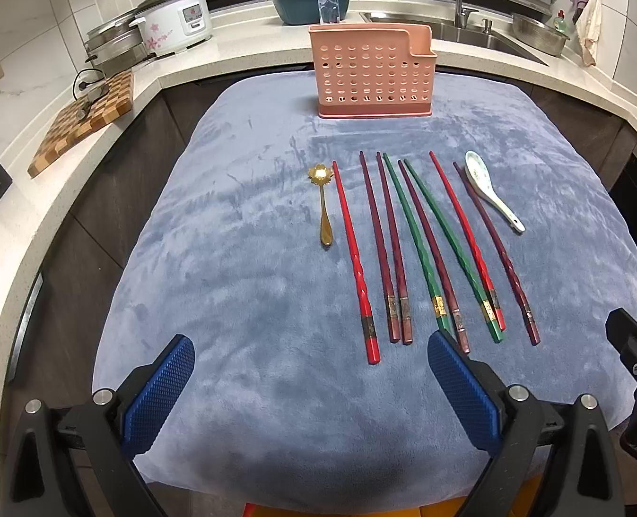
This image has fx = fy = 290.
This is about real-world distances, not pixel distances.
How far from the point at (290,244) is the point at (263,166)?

138 millimetres

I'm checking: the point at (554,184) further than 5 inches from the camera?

yes

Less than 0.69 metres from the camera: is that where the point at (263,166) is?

yes

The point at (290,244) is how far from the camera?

283 millimetres

